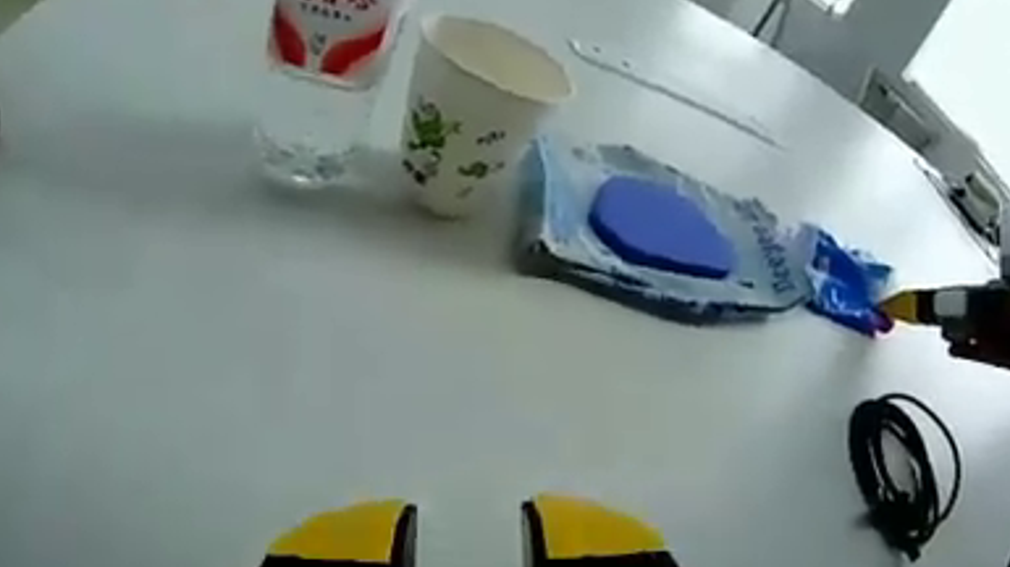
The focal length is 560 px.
Let's figure out how wide the paper cup is. Use m. 0.059 m.
Estimate the distance that separates the blue disc at [651, 227] and the paper cup at [476, 108]. Use m. 0.143 m.
